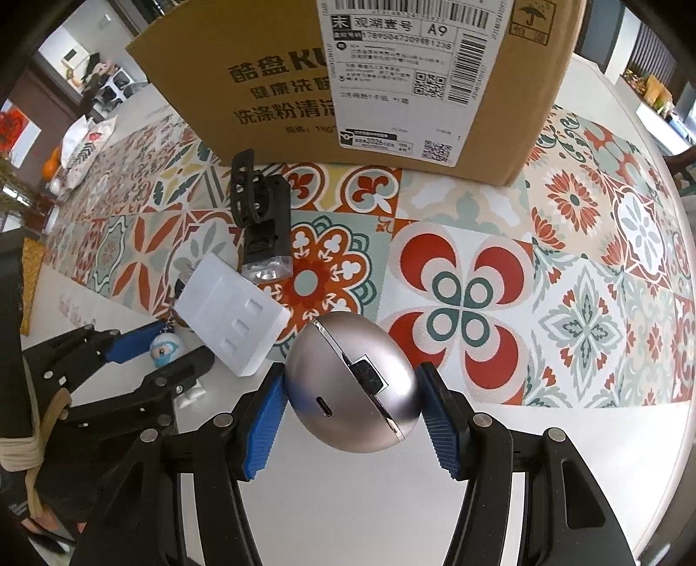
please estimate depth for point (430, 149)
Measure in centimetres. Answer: Roughly 13.5 centimetres.
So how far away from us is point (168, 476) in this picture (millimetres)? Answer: Roughly 52 millimetres.
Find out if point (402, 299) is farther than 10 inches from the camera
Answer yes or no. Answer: no
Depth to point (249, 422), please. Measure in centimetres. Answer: Depth: 7.4 centimetres.
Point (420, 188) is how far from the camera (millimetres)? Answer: The depth is 160 millimetres.
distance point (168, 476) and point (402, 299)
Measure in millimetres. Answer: About 135 millimetres, straight-line.
